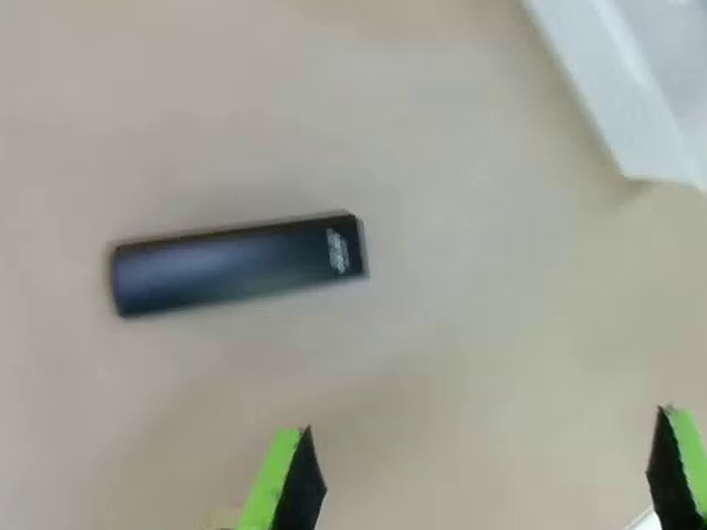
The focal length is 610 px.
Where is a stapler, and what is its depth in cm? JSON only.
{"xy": [239, 263], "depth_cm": 24.1}
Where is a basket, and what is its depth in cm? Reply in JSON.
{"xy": [605, 91], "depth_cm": 31.2}
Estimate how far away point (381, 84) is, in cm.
30.8
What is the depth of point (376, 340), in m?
0.310
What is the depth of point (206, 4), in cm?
27.8
